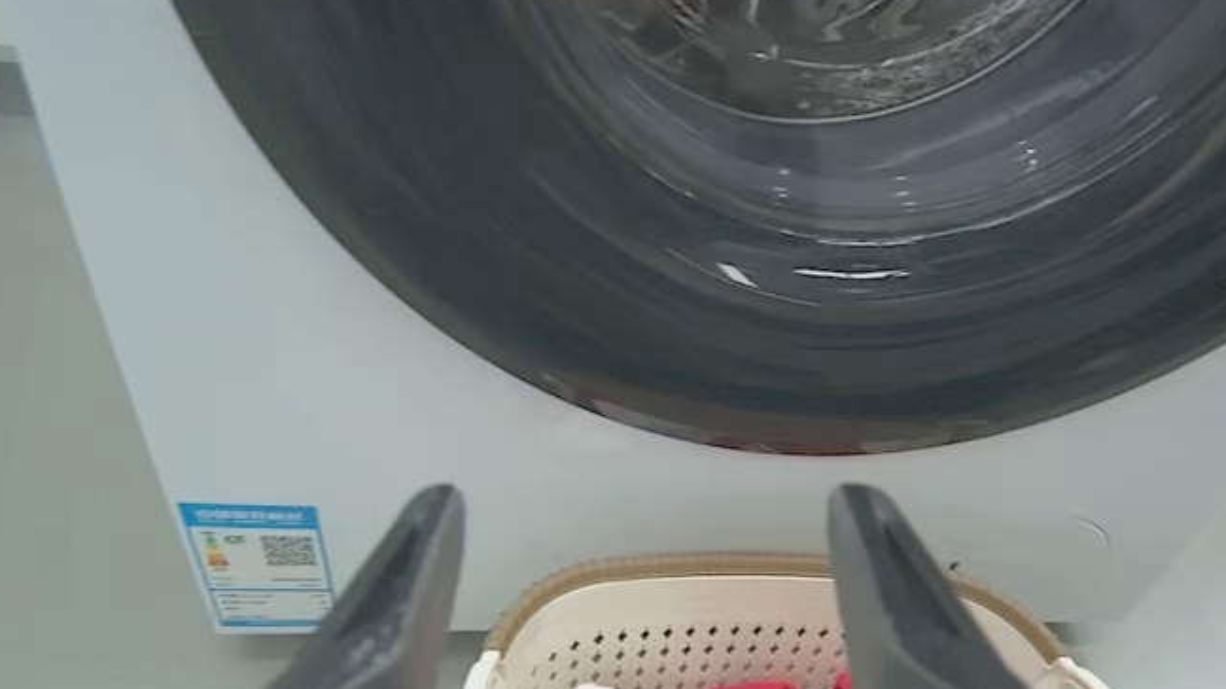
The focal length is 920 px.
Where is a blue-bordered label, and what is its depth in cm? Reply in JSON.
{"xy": [256, 544], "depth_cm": 52.5}
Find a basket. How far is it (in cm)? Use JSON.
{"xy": [651, 625], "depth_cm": 50.1}
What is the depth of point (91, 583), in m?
0.62
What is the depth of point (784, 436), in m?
0.43
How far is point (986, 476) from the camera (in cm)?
52.8
